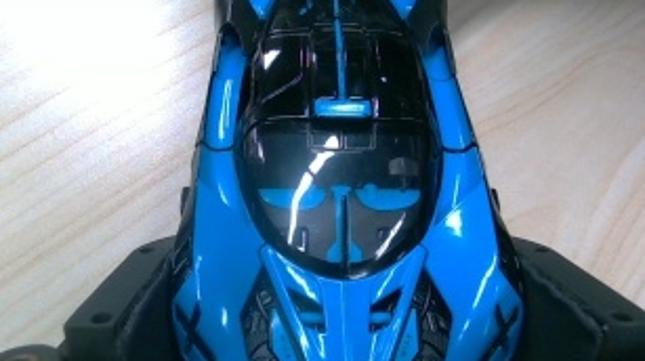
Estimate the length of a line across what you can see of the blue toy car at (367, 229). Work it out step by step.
Real span ≈ 5.9 cm
Opposite edges: (181, 229), (505, 229)
Apparent span = 505 - 181 = 324 px
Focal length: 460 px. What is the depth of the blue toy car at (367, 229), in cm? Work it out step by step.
Depth = focal length * real span / apparent span = 460 * 5.9 / 324 = 8.4 cm
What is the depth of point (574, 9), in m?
0.169
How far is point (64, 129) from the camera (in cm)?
13.8
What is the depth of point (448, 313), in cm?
7.7
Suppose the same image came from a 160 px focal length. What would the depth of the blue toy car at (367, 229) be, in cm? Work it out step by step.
Depth = focal length * real span / apparent span = 160 * 5.9 / 324 = 2.9 cm
